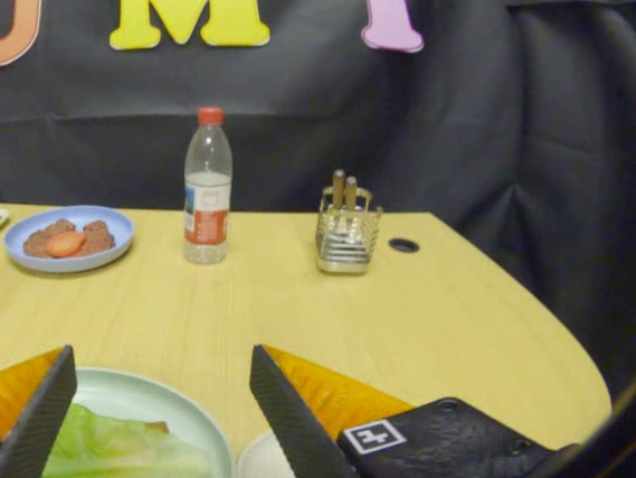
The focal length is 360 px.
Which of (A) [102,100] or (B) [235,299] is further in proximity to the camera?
(A) [102,100]

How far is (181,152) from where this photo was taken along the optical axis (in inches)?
28.99

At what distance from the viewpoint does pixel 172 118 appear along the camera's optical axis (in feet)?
2.29

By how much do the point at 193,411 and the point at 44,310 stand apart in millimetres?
242

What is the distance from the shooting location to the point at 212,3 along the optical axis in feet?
2.00

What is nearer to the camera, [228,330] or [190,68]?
[228,330]

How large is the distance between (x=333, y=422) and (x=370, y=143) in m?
0.83

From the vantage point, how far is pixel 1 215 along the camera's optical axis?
473 mm

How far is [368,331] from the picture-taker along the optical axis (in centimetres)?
39.6

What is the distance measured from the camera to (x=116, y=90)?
0.63m

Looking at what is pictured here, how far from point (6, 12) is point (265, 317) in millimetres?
941

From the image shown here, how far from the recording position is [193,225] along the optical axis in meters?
0.46

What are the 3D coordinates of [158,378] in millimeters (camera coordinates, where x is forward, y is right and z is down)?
(277, -127, 148)

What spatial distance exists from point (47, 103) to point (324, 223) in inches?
26.59

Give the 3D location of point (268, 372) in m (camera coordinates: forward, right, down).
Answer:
(0.133, -0.015, 0.060)

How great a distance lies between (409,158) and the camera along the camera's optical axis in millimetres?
888

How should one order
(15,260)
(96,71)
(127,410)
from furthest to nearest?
(96,71) → (15,260) → (127,410)

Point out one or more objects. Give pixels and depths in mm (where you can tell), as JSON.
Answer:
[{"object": "greens", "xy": [108, 470]}, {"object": "bread", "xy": [153, 425], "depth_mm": 203}, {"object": "clear bottle", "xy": [208, 190]}, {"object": "bench", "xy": [230, 311], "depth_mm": 398}, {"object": "wire holder", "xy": [348, 227]}]
